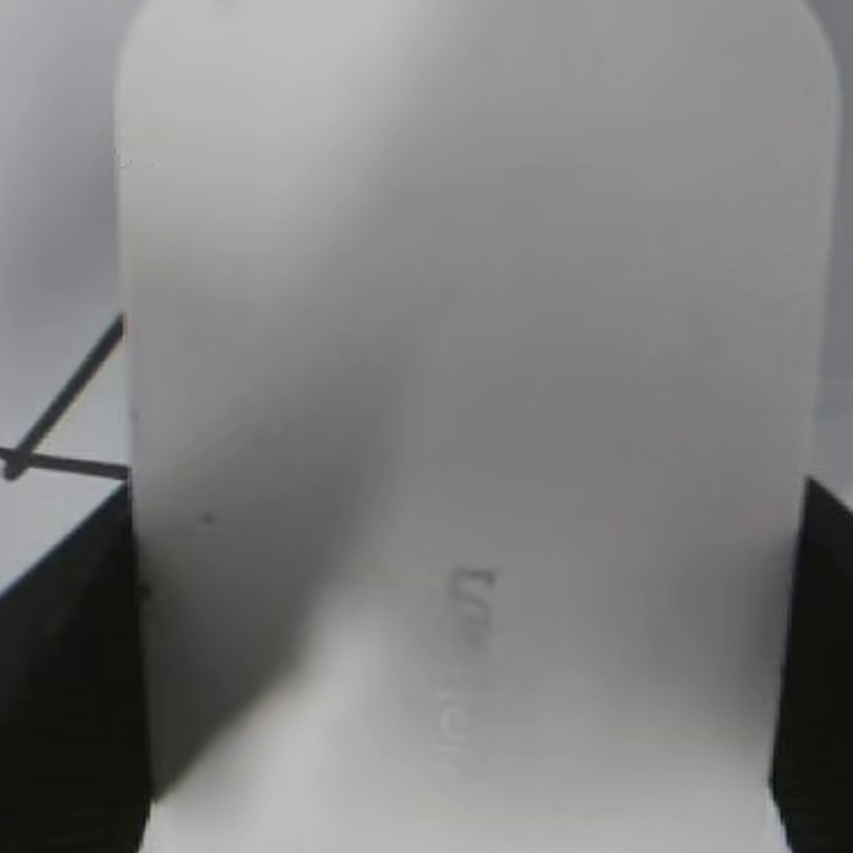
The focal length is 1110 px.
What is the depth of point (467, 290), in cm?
9.1
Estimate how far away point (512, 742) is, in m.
0.100
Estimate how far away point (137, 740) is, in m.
0.102
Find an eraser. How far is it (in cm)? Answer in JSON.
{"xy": [467, 381], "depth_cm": 9.2}
